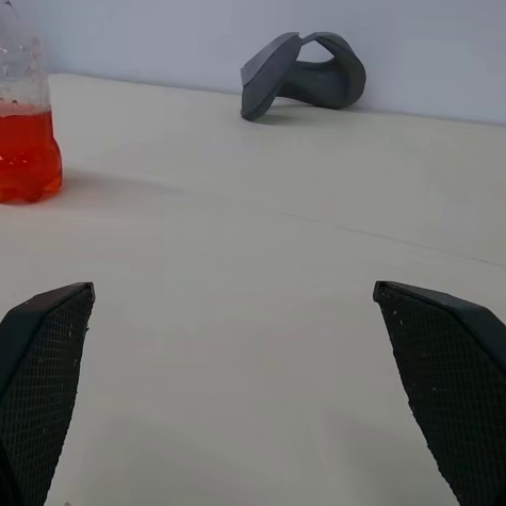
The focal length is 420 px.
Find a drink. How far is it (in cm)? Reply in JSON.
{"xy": [17, 148], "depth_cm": 29.1}
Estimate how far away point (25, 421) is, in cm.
6.4
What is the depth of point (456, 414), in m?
0.073
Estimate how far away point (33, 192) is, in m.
0.312
